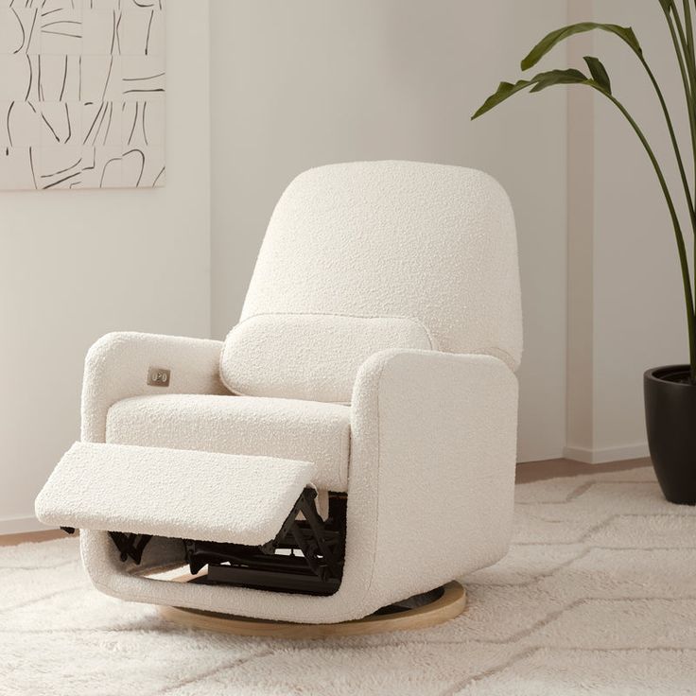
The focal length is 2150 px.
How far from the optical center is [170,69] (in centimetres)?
574

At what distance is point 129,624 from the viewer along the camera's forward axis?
156 inches

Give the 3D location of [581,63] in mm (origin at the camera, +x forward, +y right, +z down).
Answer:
(7211, 781, -951)

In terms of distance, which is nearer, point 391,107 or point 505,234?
point 505,234

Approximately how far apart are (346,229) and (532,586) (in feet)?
2.72

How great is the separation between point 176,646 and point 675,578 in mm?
1288

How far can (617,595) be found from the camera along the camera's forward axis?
4306mm

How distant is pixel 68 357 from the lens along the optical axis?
561 cm

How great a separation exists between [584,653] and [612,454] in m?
3.73

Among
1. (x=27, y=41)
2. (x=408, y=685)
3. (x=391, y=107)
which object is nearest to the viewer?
(x=408, y=685)

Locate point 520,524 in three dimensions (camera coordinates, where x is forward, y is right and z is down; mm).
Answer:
(5458, 437, 447)

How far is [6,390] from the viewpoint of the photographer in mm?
5485

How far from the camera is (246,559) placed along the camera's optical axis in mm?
3869

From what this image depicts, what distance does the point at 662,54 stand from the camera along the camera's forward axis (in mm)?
7389

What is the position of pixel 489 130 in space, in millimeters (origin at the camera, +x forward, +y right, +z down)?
(7054, 463, -714)

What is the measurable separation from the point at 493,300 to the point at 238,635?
87 cm

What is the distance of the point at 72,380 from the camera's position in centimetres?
564

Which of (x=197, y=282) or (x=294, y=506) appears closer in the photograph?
(x=294, y=506)

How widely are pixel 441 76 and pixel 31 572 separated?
2.74 metres

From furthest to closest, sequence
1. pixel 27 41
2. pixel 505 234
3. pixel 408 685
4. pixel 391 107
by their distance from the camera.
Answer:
pixel 391 107, pixel 27 41, pixel 505 234, pixel 408 685

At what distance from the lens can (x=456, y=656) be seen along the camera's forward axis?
3588 millimetres

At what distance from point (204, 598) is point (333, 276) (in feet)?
3.07

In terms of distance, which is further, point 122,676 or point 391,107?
point 391,107
